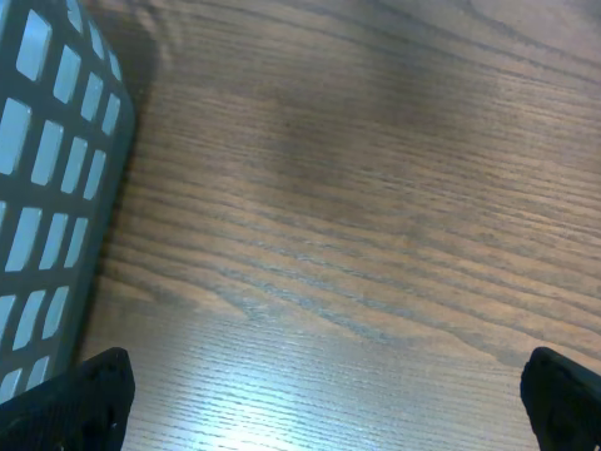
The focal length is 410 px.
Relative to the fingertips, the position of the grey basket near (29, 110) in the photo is higher.
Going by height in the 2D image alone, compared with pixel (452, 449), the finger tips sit higher.
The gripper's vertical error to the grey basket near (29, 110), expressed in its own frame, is 4.5cm up.
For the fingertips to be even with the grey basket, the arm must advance 8.2cm.
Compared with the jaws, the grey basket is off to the left.
